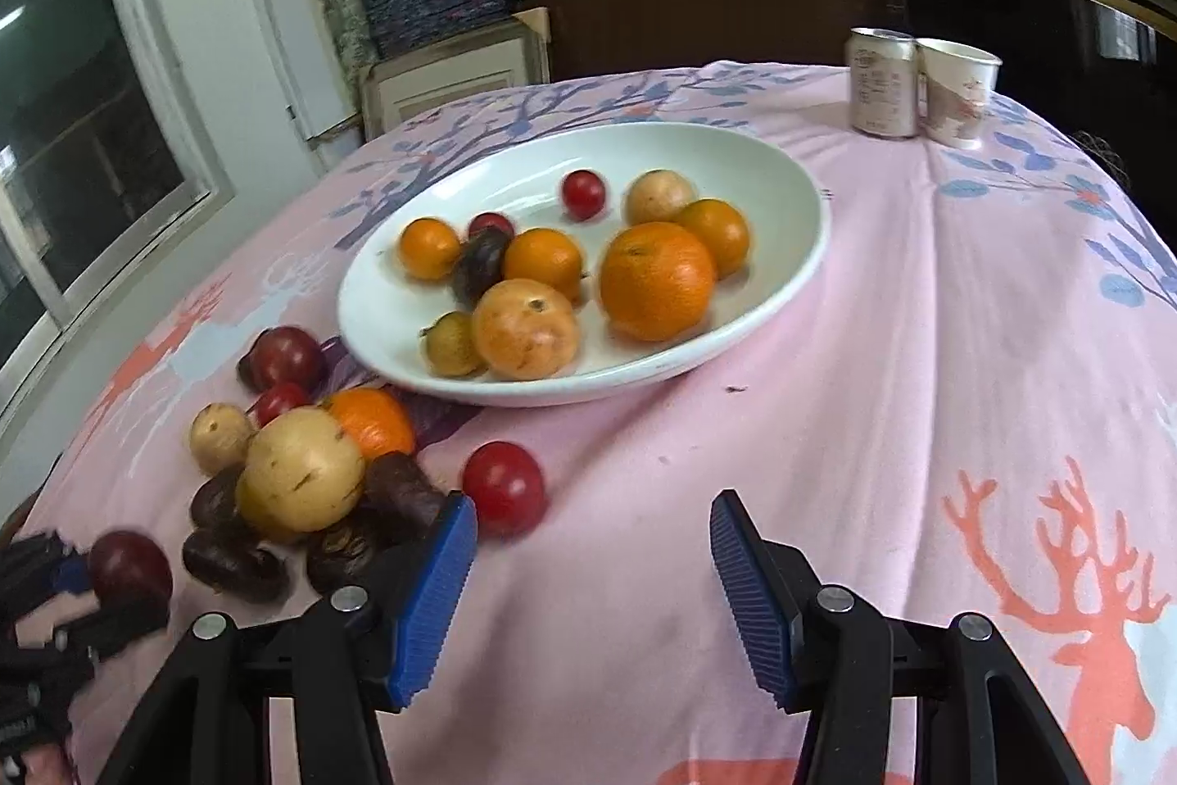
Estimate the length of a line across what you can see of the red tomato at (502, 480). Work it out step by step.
True span ~ 3.3 cm
Opposite edges: (488, 442), (523, 537)
Apparent span = sqrt((523 - 488)**2 + (537 - 442)**2) = 101 px
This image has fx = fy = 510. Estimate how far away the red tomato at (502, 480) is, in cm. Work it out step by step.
Distance from the camera = focal length * true span / apparent span = 510 * 3.3 / 101 = 16.7 cm
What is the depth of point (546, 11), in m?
1.03
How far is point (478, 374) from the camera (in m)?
0.21
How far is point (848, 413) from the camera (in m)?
0.17
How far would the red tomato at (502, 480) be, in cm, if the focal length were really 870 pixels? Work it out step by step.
Distance from the camera = focal length * true span / apparent span = 870 * 3.3 / 101 = 28.4 cm
